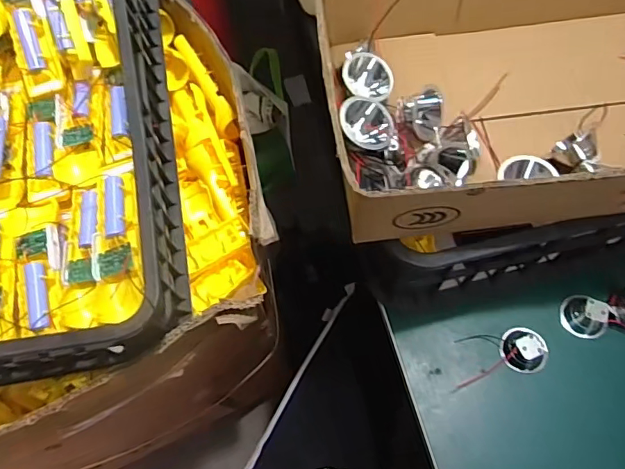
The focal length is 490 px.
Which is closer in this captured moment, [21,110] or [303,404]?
[21,110]

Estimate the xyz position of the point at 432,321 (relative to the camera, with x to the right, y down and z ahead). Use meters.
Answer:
(0.120, 0.087, 0.489)

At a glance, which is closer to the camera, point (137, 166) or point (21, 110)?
point (137, 166)

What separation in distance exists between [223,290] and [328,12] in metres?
0.314

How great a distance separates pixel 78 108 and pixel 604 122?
52.6 centimetres

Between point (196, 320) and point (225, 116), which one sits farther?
point (225, 116)

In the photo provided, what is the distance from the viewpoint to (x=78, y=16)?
0.554m

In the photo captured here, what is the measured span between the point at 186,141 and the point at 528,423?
505mm

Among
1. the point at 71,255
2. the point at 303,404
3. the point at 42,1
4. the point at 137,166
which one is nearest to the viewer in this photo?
the point at 137,166

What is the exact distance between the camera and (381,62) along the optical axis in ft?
1.331

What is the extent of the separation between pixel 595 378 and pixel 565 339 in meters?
0.043

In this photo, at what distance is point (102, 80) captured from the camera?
561 mm

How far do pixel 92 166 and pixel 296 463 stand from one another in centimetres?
43.1

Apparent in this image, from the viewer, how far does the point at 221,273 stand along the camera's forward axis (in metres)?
0.571

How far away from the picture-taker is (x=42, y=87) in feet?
1.814

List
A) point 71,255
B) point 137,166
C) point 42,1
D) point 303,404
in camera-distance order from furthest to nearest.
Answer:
point 303,404 > point 42,1 > point 71,255 > point 137,166

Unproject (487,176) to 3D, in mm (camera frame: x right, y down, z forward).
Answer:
(142, -47, 397)

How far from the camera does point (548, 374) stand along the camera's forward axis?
1.544 feet

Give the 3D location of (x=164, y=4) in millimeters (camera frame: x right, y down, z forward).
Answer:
(-206, -320, 680)

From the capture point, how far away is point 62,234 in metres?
0.510

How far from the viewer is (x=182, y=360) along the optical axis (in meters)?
0.507

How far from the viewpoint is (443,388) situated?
464mm

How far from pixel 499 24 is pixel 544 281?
0.854ft
